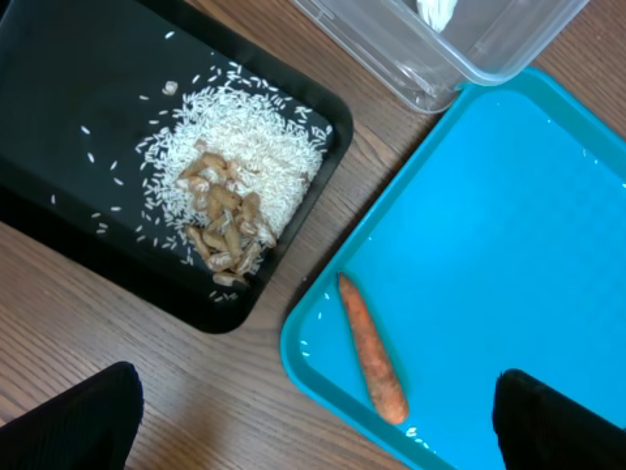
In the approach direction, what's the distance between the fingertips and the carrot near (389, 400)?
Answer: 16.4 cm
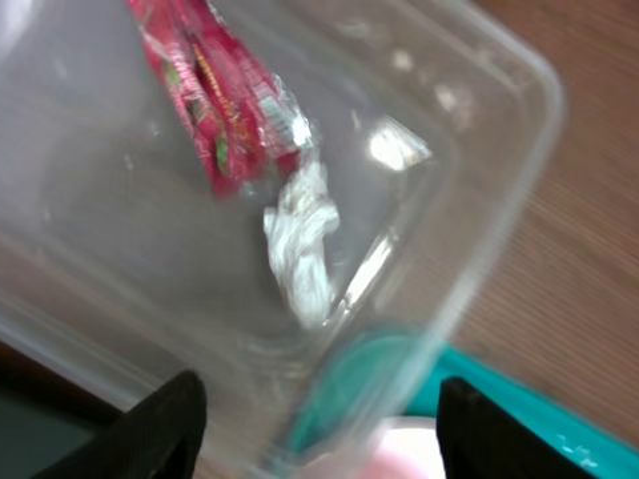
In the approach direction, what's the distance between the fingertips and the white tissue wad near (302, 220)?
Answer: 15.1 cm
